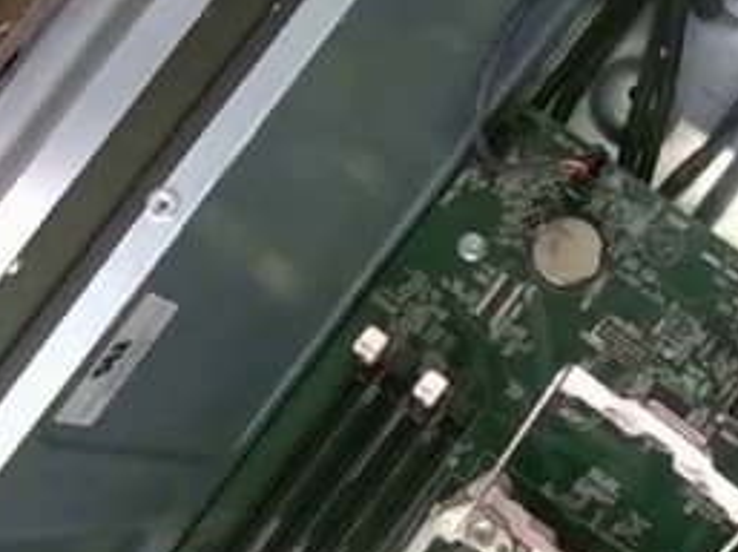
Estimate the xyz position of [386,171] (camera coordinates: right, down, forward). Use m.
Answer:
(0.005, -0.025, 0.292)

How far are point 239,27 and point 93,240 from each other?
0.041 m

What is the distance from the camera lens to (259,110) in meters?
0.193

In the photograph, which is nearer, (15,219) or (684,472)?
(684,472)

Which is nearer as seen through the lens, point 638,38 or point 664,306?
point 664,306

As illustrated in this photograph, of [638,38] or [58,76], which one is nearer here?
[638,38]

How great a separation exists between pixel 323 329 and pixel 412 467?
4.6 centimetres

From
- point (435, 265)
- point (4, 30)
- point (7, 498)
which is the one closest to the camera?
point (7, 498)

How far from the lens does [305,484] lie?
0.328 meters

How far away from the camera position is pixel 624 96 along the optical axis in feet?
1.148

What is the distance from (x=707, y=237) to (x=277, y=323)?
12.6 centimetres

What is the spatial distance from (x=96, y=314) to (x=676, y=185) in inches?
7.97

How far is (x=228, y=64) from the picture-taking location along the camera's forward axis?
195mm

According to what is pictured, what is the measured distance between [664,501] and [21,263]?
0.191 m

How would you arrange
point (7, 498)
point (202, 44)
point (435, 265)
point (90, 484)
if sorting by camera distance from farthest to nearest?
point (435, 265), point (90, 484), point (7, 498), point (202, 44)

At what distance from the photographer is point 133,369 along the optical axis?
0.239 metres

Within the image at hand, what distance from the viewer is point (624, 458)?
315mm

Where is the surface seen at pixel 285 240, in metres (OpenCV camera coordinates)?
(-0.017, -0.007, 0.261)

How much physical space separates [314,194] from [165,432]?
68 millimetres

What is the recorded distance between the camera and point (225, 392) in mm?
294

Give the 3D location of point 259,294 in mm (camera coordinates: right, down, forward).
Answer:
(-24, 5, 271)

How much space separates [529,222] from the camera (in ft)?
1.074

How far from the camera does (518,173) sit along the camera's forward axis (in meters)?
0.336
